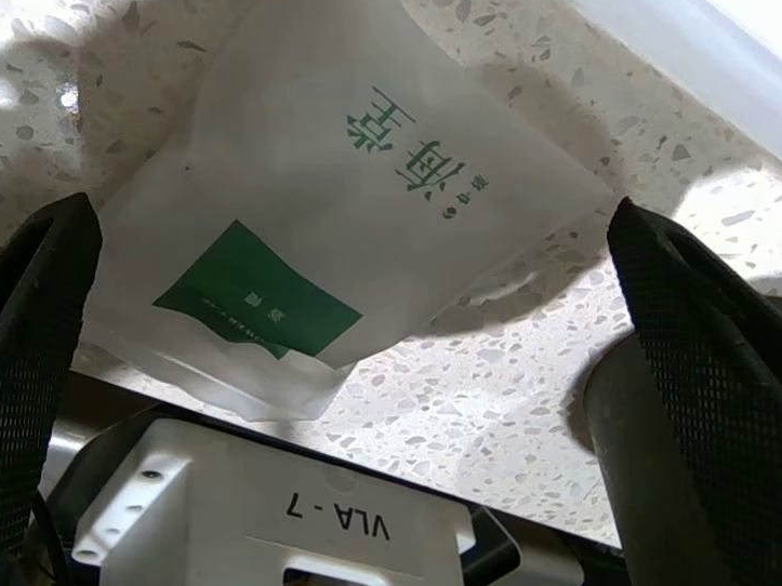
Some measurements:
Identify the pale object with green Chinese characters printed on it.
It is a white, translucent bag with green printing.
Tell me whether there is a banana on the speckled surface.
No, there isn't
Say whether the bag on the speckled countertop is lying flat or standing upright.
Lying flat
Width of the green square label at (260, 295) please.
Something like 0.031 metres.
